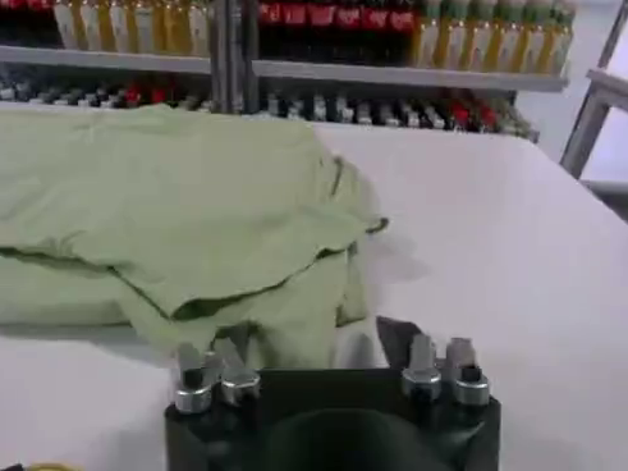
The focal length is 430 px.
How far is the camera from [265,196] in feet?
1.207

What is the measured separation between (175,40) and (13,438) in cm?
120.4

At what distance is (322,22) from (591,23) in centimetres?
104.8

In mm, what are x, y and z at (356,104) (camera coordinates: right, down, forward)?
(137, -426, 1388)

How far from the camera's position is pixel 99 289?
24.8 cm

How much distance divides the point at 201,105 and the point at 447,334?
48.87 inches

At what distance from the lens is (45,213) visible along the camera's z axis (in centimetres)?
32.3

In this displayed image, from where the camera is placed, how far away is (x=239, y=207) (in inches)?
13.58

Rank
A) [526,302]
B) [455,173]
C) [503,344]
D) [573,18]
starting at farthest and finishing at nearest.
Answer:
1. [573,18]
2. [455,173]
3. [526,302]
4. [503,344]

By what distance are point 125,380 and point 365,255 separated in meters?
0.176

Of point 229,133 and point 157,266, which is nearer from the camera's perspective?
point 157,266

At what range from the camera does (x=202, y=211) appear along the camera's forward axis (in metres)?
0.338

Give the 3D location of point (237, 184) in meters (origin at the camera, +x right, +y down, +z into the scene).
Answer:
(-0.070, -0.046, 0.386)

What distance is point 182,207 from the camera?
1.128 feet

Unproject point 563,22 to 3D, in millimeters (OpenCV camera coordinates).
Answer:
(664, -566, 1137)

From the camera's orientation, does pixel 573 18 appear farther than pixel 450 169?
Yes

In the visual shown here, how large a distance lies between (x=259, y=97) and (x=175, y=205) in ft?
3.528

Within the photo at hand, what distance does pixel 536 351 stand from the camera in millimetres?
240

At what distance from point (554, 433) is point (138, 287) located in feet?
0.761

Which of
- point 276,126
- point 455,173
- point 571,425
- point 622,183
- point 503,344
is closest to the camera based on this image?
point 571,425

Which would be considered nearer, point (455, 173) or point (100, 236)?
point (100, 236)

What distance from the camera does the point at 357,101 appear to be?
141.5 cm

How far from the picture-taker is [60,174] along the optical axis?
38.4cm
